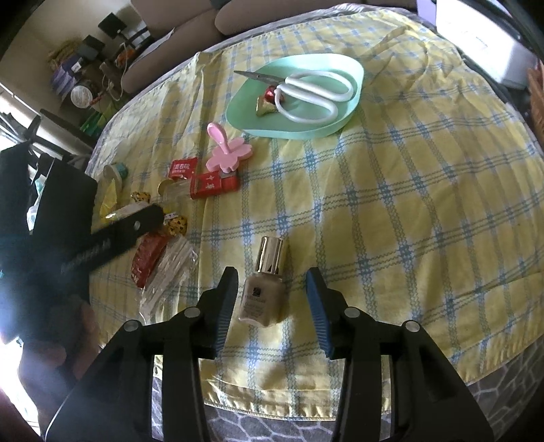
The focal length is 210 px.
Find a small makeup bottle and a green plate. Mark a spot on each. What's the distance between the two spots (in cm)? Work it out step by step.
Small makeup bottle: at (265, 296), depth ~ 12.3 cm
Green plate: at (240, 111), depth ~ 19.3 cm
Offset across the image ~ 16.0 cm
Depth offset = 19.3 - 12.3 = 7.0 cm
Distance = sqrt(offset across the image**2 + depth offset**2) = sqrt(16.0**2 + 7.0**2) = 17.5 cm
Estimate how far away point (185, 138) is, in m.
0.23
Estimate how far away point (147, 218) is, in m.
0.14
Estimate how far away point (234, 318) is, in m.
0.14
